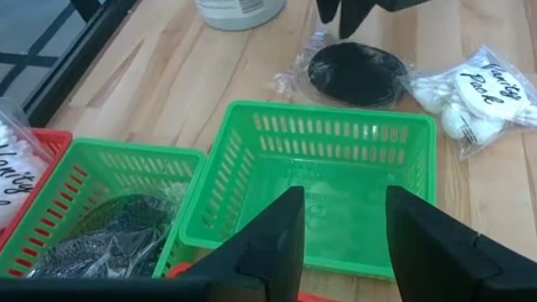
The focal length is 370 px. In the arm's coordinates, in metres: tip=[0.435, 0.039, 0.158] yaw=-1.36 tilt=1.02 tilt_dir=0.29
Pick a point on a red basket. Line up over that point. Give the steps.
Red basket: pixel (56, 138)
Going straight down, the gripper lands at: (363, 299)
Gap right in the picture ≈ -0.224 m
Gap up in the picture ≈ 0.119 m
Picture right, in the arm's axes = (cos(yaw), sin(yaw)) = (cos(-1.36), sin(-1.36)) = (0.209, -0.978)
Picture up, in the arm's axes = (-sin(yaw), cos(yaw)) = (0.978, 0.209)
Move = gap right · picture right + gap up · picture up = -0.224 · (0.209, -0.978) + 0.119 · (0.978, 0.209) = (0.070, 0.244) m
Goal = tip + move = (0.435, 0.039) + (0.070, 0.244) = (0.505, 0.283) m
Distance to move = √(0.070² + 0.244²) = 0.254 m
Lined up before moving (within 0.02 m)? 0.254 ≥ 0.02, so no
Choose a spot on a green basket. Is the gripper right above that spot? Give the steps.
Green basket: pixel (343, 152)
Going straight down, the gripper lands at: (363, 299)
Gap right in the picture ≈ -0.008 m
Gap up in the picture ≈ 0.121 m
Picture right, in the arm's axes = (cos(yaw), sin(yaw)) = (cos(-1.36), sin(-1.36)) = (0.209, -0.978)
Picture up, in the arm's axes = (-sin(yaw), cos(yaw)) = (0.978, 0.209)
Move = gap right · picture right + gap up · picture up = -0.008 · (0.209, -0.978) + 0.121 · (0.978, 0.209) = (0.117, 0.033) m
Goal = tip + move = (0.435, 0.039) + (0.117, 0.033) = (0.552, 0.072) m
Distance to move = √(0.117² + 0.033²) = 0.122 m
Lined up (within 0.02 m)? 0.122 ≥ 0.02, so no
